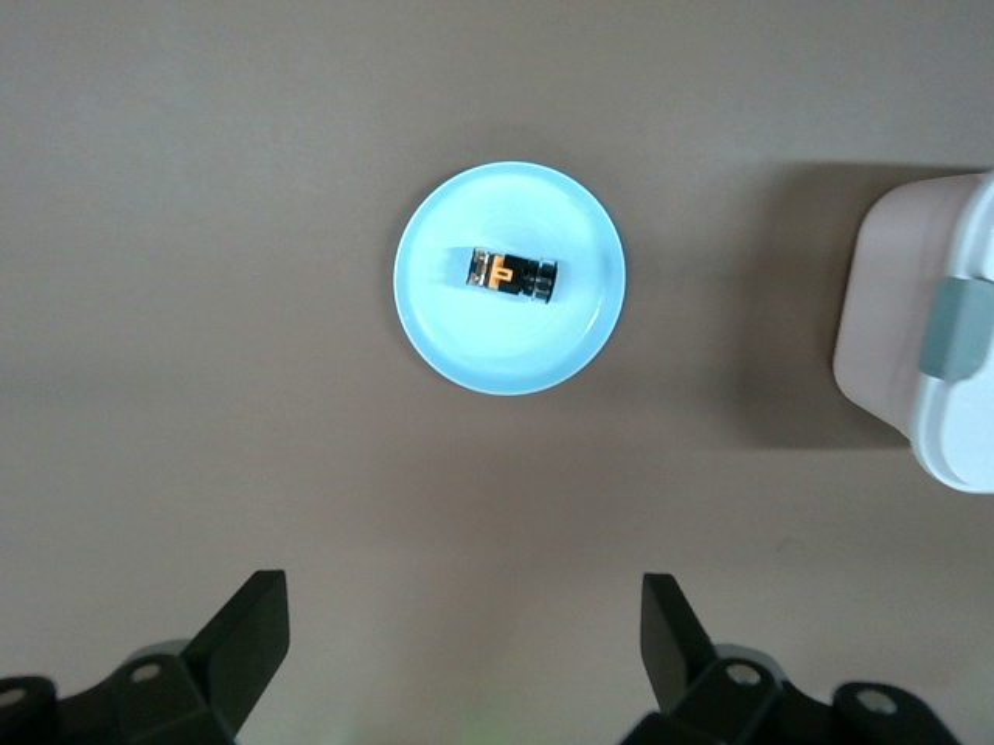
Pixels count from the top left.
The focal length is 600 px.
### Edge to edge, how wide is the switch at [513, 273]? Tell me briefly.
About 2.9 centimetres across.

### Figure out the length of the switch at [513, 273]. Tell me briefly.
Around 6.5 centimetres, longest side.

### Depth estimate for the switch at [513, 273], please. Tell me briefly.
Close to 45.6 centimetres.

